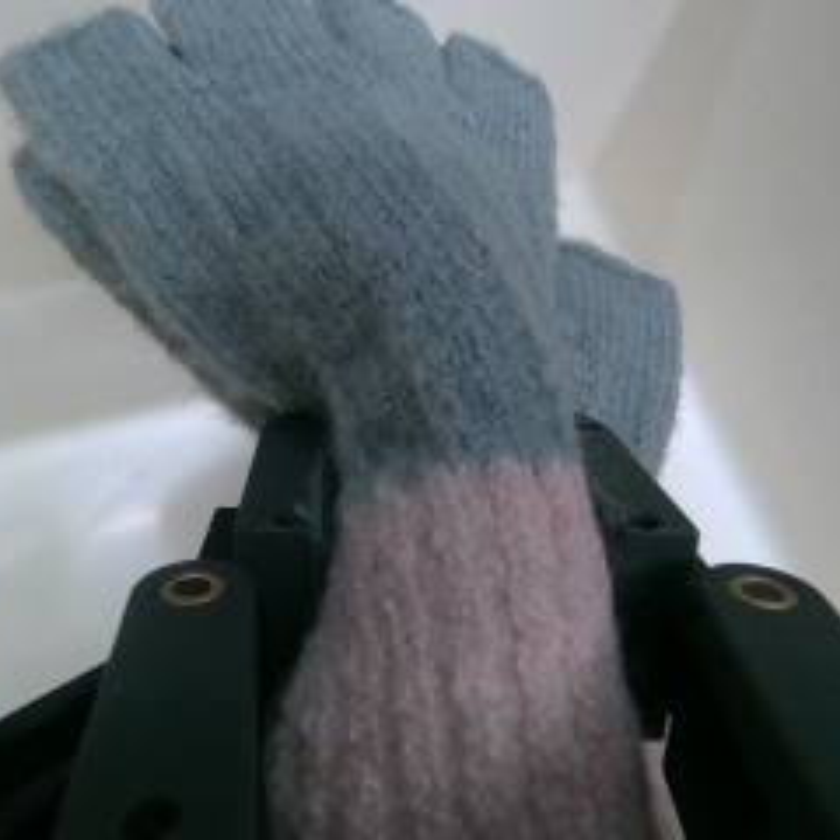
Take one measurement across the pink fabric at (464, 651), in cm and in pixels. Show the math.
Real size ≈ 3.0 cm
Opposite edges: (302, 657), (617, 647)
Size in pixels = sqrt((617 - 302)^2 + (657 - 647)^2) = 315 px
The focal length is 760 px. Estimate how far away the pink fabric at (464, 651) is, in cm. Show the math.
Distance = focal length * real size / size in pixels = 760 * 3.0 / 315 = 7.2 cm
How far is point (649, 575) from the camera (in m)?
0.08
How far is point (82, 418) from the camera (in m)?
0.20
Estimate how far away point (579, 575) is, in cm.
7.5
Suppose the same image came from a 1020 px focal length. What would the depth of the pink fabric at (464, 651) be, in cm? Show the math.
Distance = focal length * real size / size in pixels = 1020 * 3.0 / 315 = 9.7 cm
